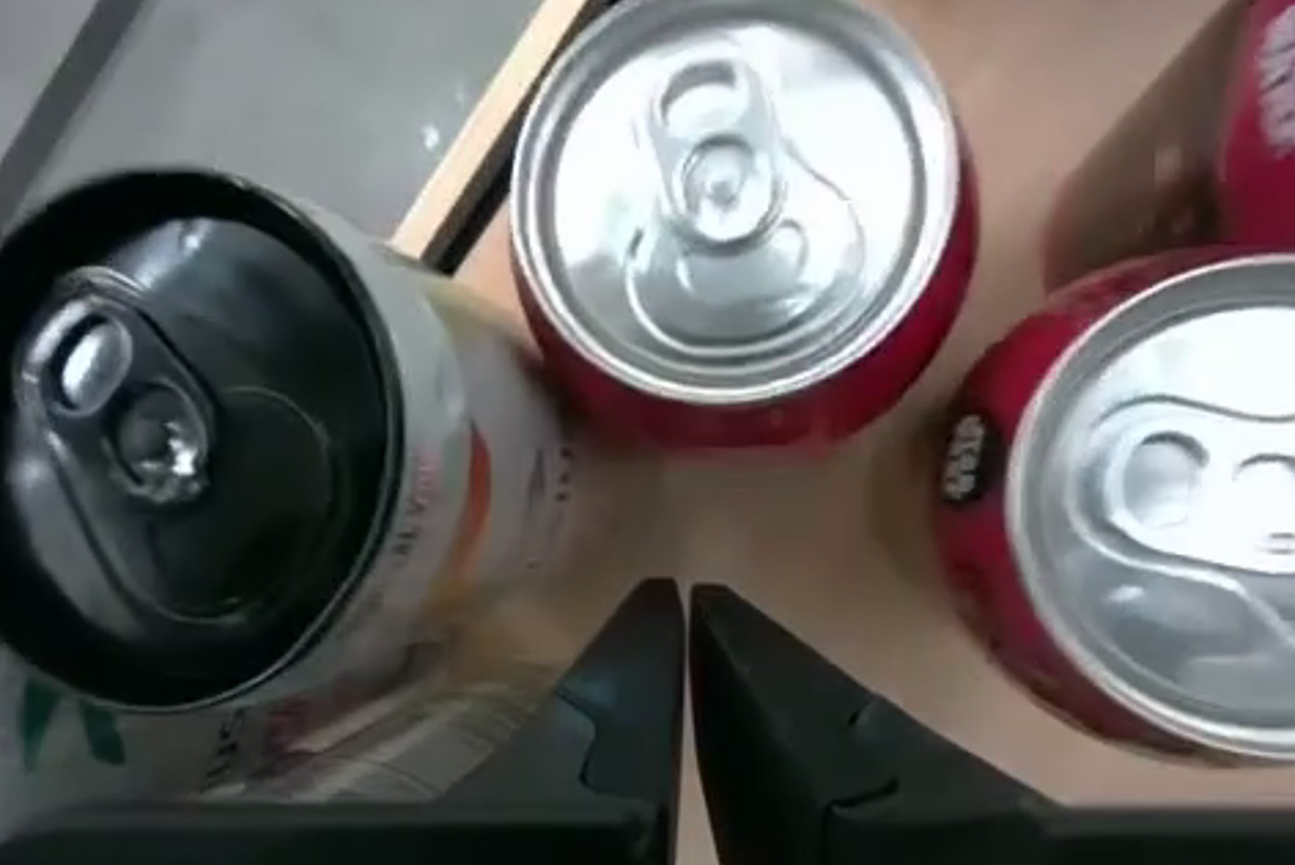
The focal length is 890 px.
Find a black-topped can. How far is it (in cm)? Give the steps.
Pixel: (251, 459)
Endpoints: (93, 185), (348, 666)
Apparent size = sqrt((348 - 93)^2 + (666 - 185)^2) = 544 px
Physical size ≈ 5.7 cm
Distance from the camera = focal length * physical size / apparent size = 890 * 5.7 / 544 = 9.3 cm
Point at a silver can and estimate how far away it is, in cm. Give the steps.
Pixel: (1238, 473)
Endpoints: (1240, 262), (1240, 753)
Apparent size = 753 - 262 = 491 px
Physical size ≈ 5.2 cm
Distance from the camera = focal length * physical size / apparent size = 890 * 5.2 / 491 = 9.4 cm
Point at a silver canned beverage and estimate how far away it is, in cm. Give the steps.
Pixel: (744, 248)
Endpoints: (514, 211), (975, 211)
Apparent size = 975 - 514 = 461 px
Physical size ≈ 5.6 cm
Distance from the camera = focal length * physical size / apparent size = 890 * 5.6 / 461 = 10.8 cm
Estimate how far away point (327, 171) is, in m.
1.215
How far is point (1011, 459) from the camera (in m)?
0.099
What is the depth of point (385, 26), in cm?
120.1
